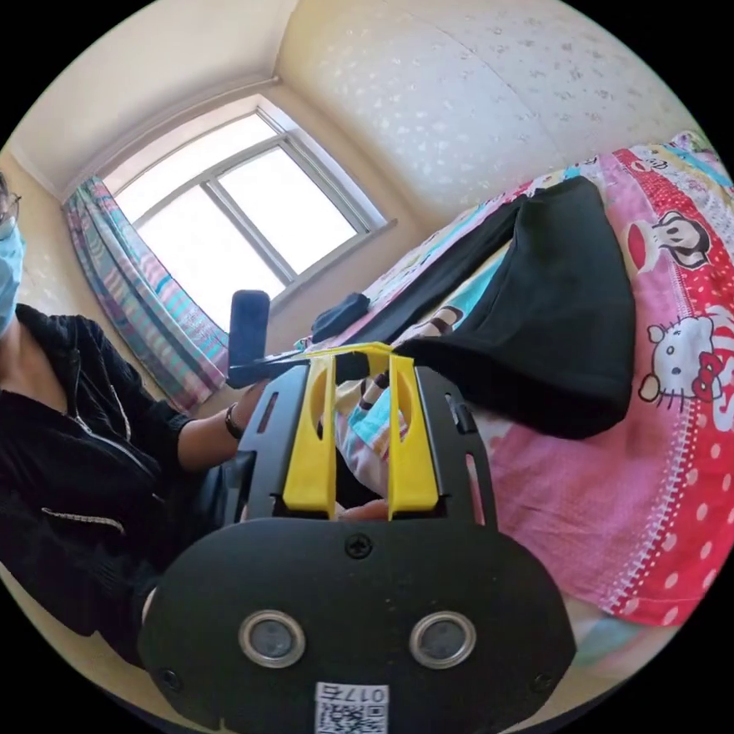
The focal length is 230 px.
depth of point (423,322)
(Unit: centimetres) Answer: 41.4
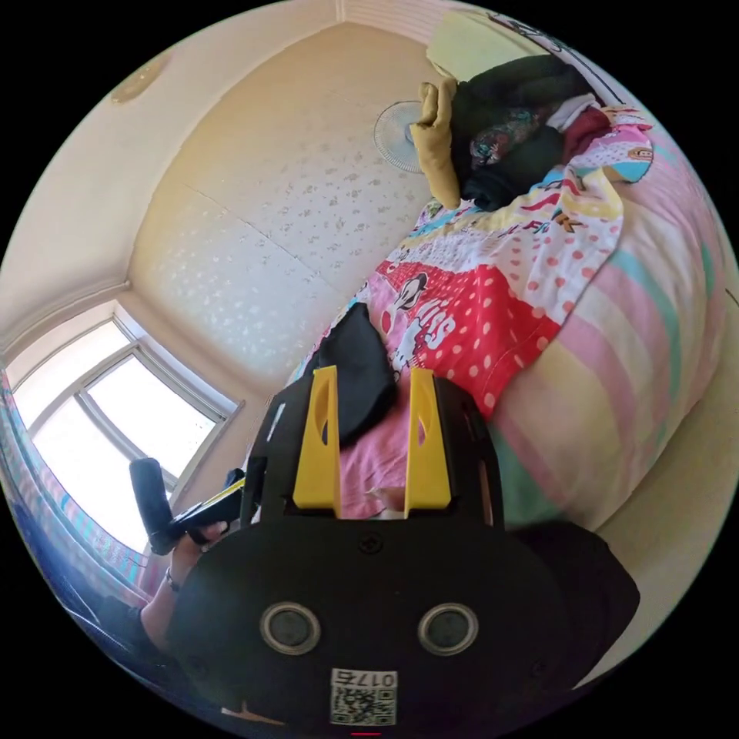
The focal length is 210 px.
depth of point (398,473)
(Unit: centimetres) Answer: 17.5
